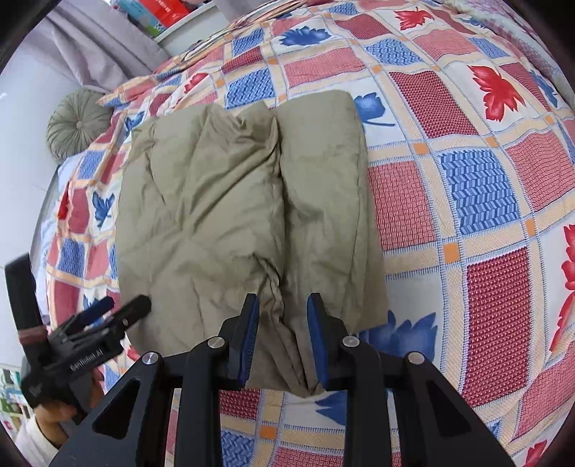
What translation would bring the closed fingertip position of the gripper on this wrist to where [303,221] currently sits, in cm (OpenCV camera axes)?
(1.3, -5.1, 1.1)

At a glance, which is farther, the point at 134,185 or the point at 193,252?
the point at 134,185

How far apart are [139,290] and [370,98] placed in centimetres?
37.9

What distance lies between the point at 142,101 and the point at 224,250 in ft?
2.412

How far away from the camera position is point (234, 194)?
157 millimetres

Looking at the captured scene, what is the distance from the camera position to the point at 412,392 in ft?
0.155

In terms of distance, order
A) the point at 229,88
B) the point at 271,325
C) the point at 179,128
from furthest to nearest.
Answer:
the point at 229,88 → the point at 179,128 → the point at 271,325

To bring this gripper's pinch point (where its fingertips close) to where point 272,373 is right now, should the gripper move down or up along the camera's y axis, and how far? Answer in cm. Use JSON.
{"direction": "down", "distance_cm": 4.0}

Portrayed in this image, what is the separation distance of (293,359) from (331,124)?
0.164 metres

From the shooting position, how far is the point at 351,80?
27.1cm

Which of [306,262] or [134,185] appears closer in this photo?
[306,262]

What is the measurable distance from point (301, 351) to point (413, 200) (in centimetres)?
18.3

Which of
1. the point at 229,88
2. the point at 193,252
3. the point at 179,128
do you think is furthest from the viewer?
the point at 229,88

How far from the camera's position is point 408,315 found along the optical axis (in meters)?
0.168

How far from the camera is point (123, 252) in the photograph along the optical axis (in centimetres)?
19.7

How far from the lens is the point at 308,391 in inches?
4.20

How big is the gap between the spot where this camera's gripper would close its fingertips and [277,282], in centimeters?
1.5

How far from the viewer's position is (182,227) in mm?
167

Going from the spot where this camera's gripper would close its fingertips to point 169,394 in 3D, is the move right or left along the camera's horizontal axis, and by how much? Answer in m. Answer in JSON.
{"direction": "left", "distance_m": 0.042}

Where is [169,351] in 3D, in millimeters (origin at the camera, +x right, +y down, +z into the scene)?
(-98, 94, 158)

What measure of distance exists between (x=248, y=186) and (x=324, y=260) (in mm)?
78

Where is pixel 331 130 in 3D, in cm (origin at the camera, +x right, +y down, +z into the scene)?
(3.8, -8.5, 14.7)

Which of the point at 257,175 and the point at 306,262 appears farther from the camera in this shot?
the point at 257,175

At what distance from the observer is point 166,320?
15.8cm

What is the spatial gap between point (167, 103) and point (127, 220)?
1.373 ft

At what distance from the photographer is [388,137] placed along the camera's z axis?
0.226 meters

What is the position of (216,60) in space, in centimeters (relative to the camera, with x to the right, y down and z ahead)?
(-17.6, -49.9, 42.2)
